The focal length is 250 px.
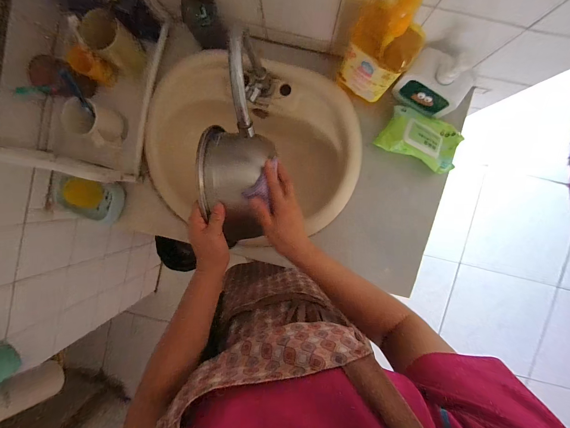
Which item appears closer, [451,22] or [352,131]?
[451,22]

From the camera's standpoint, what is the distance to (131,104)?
0.615m

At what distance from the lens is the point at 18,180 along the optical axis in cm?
57.7

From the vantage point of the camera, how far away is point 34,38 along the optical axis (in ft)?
1.720

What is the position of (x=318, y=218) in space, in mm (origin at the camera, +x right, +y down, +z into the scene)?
(83, 12, 627)

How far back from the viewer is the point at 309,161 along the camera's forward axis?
0.607 meters

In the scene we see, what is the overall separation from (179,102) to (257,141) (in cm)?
32.9

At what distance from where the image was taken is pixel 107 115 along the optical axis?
594mm

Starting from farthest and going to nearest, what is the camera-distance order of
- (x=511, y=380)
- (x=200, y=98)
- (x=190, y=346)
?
(x=200, y=98) > (x=190, y=346) > (x=511, y=380)

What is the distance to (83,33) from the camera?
1.657 ft

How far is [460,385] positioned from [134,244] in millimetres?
1135

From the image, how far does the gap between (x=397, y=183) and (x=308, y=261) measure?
34.4 cm

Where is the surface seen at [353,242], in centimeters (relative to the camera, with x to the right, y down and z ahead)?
(16.7, 7.0, 61.9)

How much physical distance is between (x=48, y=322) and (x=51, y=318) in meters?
0.010

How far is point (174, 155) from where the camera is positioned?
63.9 centimetres

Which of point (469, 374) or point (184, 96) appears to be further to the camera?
point (184, 96)

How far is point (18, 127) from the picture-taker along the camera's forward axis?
550 mm

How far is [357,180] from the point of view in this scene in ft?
2.019

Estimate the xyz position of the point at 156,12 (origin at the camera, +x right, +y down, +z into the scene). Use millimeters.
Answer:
(-274, -429, 541)

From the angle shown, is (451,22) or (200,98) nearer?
(451,22)

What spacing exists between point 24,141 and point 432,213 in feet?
3.153

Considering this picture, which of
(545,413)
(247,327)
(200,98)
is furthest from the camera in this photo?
(200,98)

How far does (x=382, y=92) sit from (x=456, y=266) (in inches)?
42.30
